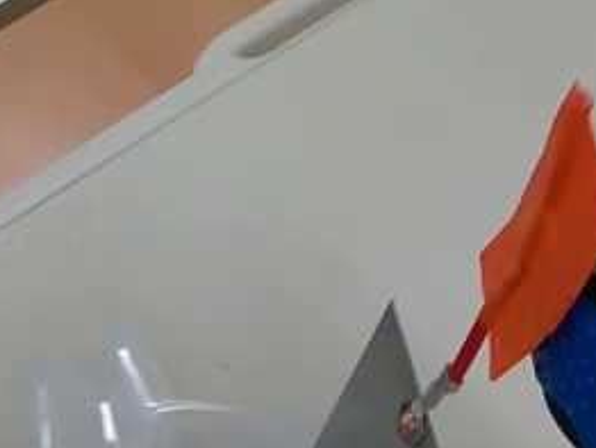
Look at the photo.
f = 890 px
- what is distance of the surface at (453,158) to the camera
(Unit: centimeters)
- 33.8 centimeters
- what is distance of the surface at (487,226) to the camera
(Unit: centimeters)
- 31.7 centimeters
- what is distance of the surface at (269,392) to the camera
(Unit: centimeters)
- 29.4 centimeters
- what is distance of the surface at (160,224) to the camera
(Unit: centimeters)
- 34.6 centimeters
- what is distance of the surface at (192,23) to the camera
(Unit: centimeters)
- 77.4 centimeters
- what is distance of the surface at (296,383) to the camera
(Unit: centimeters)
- 29.4 centimeters
